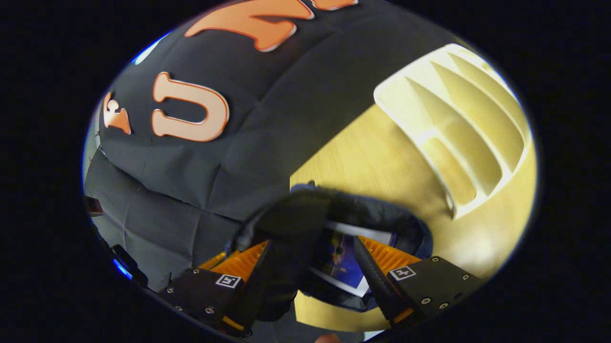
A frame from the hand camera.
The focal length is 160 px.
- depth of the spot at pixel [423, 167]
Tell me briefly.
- Close to 25.9 cm.
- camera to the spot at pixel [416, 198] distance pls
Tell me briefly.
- About 25.4 cm.
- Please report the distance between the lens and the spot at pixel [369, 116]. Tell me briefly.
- 44.5 cm from the camera.
